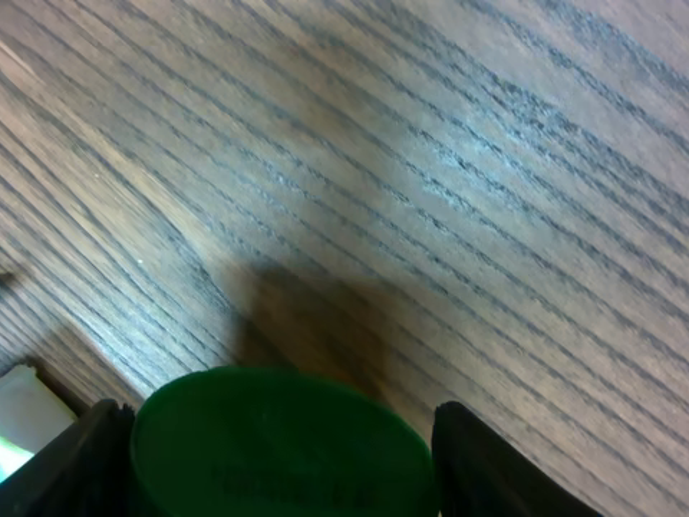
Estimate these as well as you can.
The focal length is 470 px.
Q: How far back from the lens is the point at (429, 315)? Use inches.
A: 5.1 inches
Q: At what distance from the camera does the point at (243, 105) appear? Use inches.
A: 4.6 inches
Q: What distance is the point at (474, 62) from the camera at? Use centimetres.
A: 11.5 centimetres
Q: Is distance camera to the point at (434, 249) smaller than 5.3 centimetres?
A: Nope
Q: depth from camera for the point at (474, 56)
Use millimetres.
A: 114 millimetres
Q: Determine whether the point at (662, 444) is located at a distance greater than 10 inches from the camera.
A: Nope
